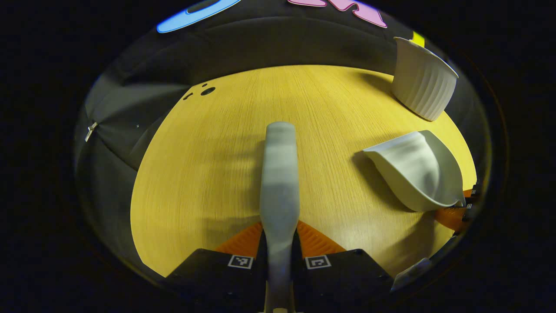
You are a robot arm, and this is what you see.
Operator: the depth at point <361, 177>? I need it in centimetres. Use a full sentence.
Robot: From the lens, point <361, 177> is about 18.2 cm away.
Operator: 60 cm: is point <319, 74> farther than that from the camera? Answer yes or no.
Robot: no
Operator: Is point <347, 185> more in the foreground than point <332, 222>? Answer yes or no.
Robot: no
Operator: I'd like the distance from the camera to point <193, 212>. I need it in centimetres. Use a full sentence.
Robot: The distance from the camera to point <193, 212> is 18.0 cm.
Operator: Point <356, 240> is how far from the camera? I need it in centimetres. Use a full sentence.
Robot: The z-distance from the camera to point <356, 240> is 13.4 cm.
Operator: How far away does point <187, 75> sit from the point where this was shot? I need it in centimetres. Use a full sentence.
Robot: In camera coordinates, point <187, 75> has a depth of 39.4 cm.
